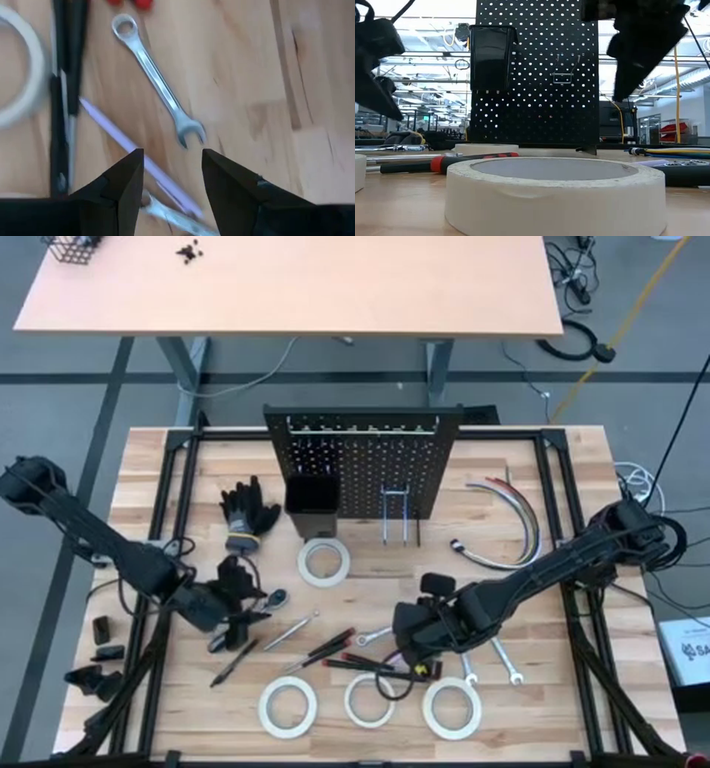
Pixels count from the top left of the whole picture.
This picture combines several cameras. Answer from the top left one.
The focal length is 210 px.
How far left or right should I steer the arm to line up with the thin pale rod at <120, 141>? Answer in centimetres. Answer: My estimate is 4 cm left.
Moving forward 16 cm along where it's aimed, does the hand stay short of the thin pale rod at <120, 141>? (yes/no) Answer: no
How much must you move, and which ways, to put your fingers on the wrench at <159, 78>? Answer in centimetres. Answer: Move 1 cm left, 2 cm up and 9 cm forward.
